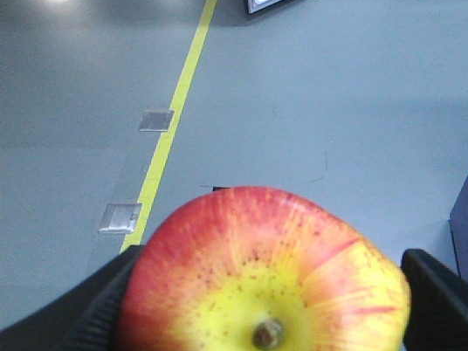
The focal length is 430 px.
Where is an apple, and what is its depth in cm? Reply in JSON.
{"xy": [257, 293], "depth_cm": 10.0}
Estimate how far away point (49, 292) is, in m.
1.29
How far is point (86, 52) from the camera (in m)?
2.04
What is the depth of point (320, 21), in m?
2.04
